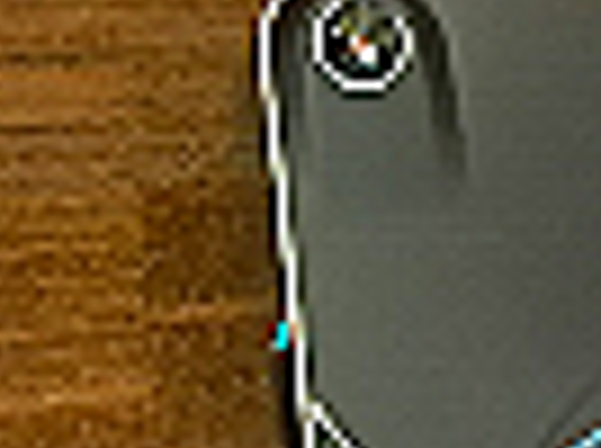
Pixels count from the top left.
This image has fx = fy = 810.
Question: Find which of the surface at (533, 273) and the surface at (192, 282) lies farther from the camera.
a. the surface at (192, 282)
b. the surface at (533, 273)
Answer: a

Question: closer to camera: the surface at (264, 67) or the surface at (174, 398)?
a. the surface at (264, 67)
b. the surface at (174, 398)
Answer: a

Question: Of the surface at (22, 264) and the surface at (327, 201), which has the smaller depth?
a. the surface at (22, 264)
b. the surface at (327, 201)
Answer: b

